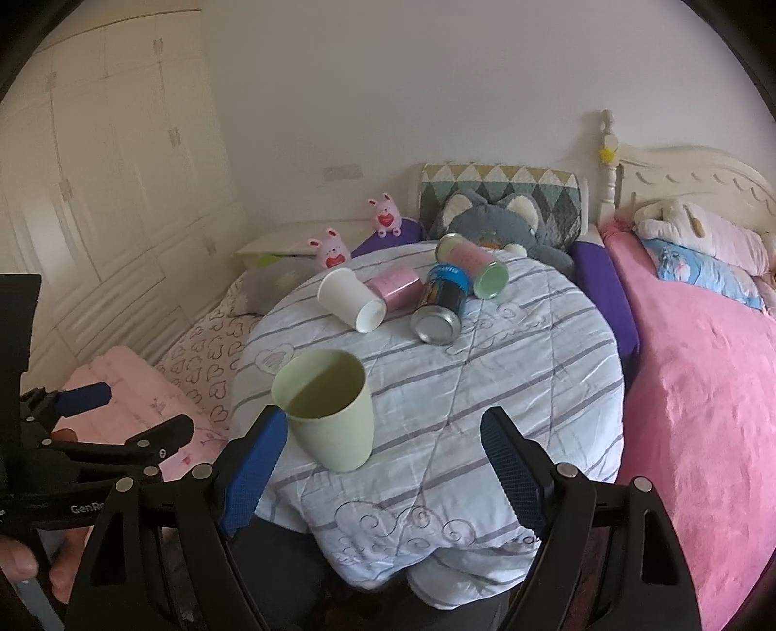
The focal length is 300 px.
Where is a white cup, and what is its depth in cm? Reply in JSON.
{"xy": [343, 294], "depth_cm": 41.2}
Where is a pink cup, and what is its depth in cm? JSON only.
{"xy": [400, 288], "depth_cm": 42.7}
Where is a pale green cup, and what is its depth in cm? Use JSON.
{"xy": [321, 390], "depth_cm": 26.9}
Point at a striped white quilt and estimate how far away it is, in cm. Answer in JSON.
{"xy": [427, 506], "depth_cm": 22.4}
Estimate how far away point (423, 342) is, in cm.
39.2
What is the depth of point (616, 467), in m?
0.269
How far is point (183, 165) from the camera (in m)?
1.384
